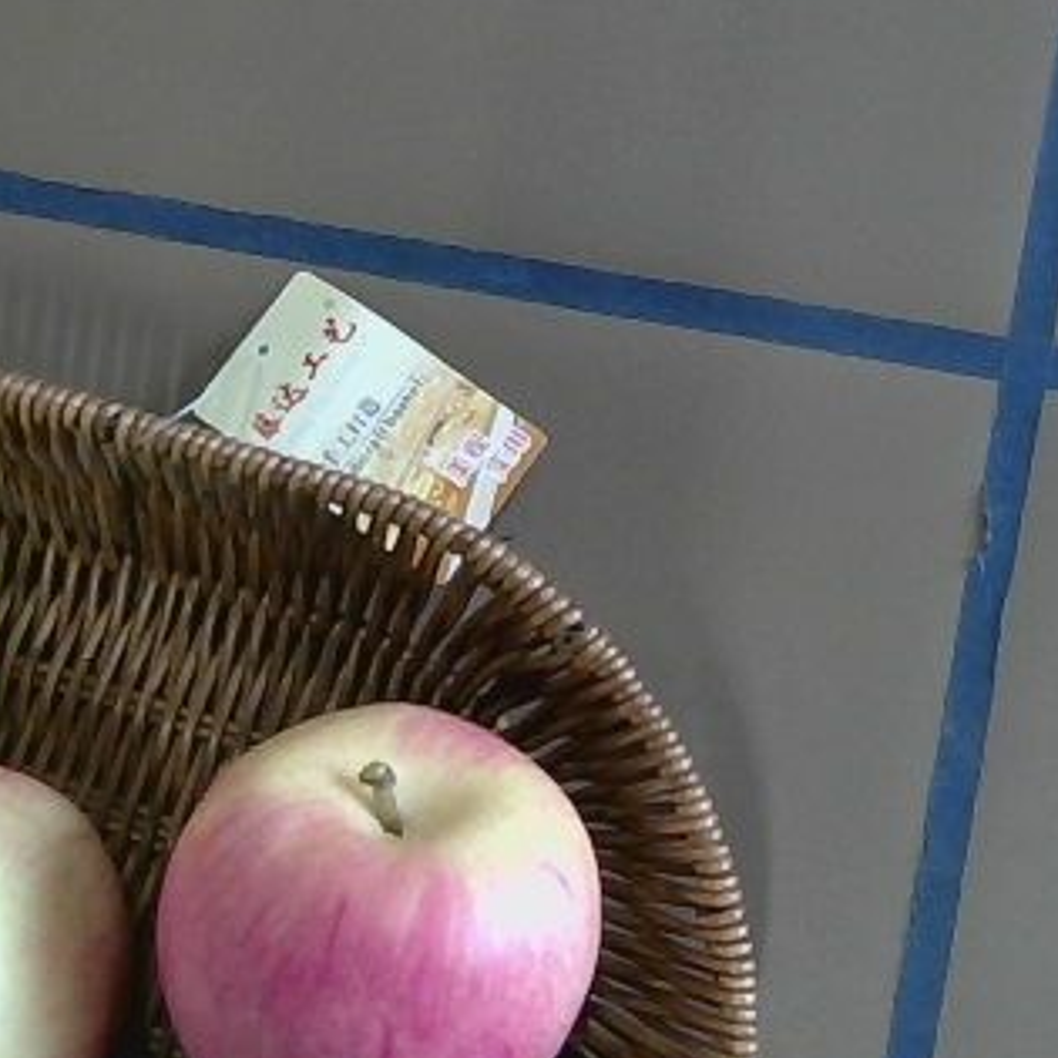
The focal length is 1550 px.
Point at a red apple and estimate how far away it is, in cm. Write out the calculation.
Pixel: (384, 901)
Edge pixels: (159, 932), (599, 932)
Size in pixels = 599 - 159 = 440 px
Actual size ≈ 8.0 cm
Depth = focal length × actual size / size in pixels = 1550 × 8.0 / 440 = 28.2 cm
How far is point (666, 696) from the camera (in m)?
0.353
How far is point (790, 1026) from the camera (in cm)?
34.5
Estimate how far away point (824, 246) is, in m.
0.357
